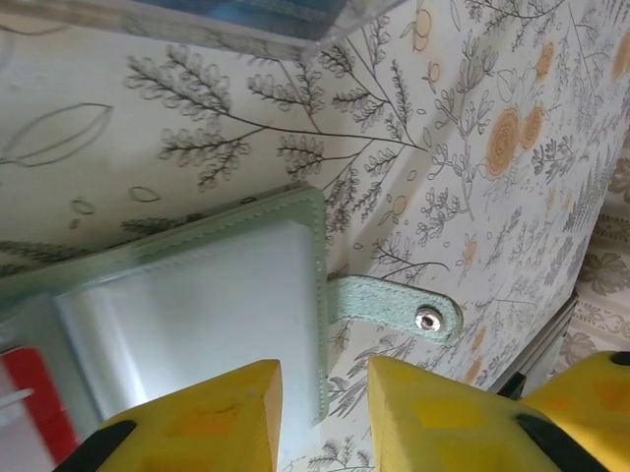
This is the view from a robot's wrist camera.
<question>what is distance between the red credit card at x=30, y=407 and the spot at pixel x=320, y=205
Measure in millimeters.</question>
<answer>Close to 87 mm.</answer>
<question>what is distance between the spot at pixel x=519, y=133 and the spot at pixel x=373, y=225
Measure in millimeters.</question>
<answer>Close to 137 mm.</answer>
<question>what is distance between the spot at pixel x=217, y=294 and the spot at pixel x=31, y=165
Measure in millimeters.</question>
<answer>Close to 52 mm.</answer>
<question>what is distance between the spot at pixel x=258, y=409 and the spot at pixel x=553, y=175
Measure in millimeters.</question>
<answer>Close to 320 mm.</answer>
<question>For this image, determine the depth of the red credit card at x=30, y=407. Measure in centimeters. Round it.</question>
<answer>Around 8 cm.</answer>
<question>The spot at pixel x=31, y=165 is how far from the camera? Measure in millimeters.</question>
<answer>About 73 mm.</answer>
